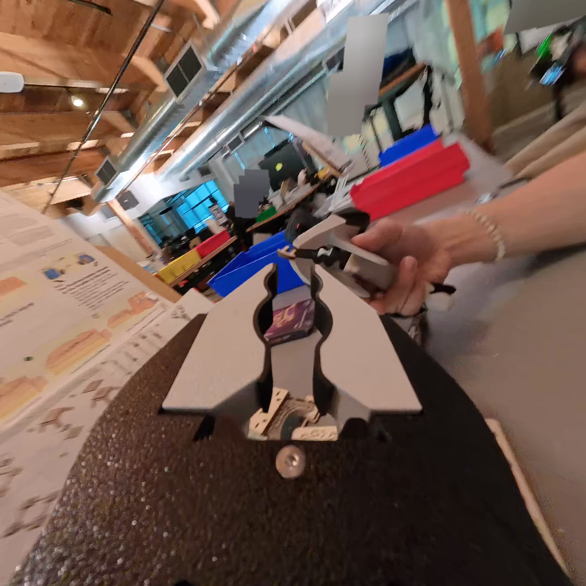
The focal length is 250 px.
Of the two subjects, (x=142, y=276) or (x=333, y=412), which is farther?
(x=142, y=276)

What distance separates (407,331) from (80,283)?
1.584ft

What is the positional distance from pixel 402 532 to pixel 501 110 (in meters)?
5.389

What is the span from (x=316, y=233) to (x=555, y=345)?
212mm

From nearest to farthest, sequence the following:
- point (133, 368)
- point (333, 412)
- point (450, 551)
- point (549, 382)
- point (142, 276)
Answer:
point (450, 551) < point (333, 412) < point (549, 382) < point (133, 368) < point (142, 276)

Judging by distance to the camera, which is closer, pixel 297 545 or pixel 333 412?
pixel 297 545

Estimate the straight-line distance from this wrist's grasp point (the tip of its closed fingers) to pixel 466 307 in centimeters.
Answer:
23.1

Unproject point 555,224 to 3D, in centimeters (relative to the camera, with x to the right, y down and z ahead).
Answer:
(25.3, -6.6, 23.7)

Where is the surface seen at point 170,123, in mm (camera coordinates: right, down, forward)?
(-1928, -2662, 3859)

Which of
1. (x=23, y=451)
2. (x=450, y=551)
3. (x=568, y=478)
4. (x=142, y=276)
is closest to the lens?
(x=450, y=551)

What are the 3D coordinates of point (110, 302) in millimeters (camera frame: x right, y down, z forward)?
(-292, 16, 393)

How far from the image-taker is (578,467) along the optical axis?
138 mm

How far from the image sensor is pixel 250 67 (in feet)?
15.850

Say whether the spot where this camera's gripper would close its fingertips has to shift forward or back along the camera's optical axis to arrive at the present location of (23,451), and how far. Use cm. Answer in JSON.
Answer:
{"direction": "forward", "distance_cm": 8.9}

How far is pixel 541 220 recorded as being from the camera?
9.39 inches

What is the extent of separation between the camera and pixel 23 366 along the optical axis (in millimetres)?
300

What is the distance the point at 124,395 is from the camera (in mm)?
66

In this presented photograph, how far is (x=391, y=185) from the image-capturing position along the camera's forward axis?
66.3cm

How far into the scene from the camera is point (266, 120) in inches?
42.85

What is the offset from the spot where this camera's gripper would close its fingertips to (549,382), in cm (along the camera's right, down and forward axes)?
(18.5, 7.9, 2.5)

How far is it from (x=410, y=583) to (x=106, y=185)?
640.4 centimetres

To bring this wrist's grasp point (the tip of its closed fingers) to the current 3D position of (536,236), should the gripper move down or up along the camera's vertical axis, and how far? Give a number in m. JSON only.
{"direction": "up", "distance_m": 0.041}

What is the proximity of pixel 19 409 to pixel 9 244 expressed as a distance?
25.8cm

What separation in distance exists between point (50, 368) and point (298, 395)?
1.033ft

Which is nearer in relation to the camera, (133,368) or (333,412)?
(333,412)

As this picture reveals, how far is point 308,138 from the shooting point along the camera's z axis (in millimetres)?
1137

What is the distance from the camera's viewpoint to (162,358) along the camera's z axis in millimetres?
77
